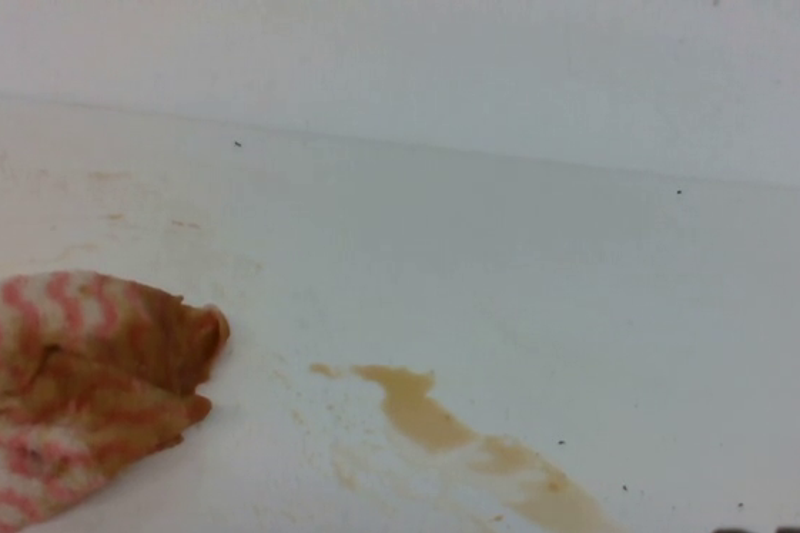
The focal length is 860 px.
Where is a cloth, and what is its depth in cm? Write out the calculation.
Location: (89, 362)
Edge pixels: (99, 274), (99, 488)
Apparent size = 488 − 274 = 214 px
Actual size ≈ 9.0 cm
Depth = focal length × actual size ÷ apparent size = 860 × 9.0 ÷ 214 = 36.2 cm
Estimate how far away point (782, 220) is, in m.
0.605
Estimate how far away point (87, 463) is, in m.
0.338
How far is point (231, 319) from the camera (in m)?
0.434
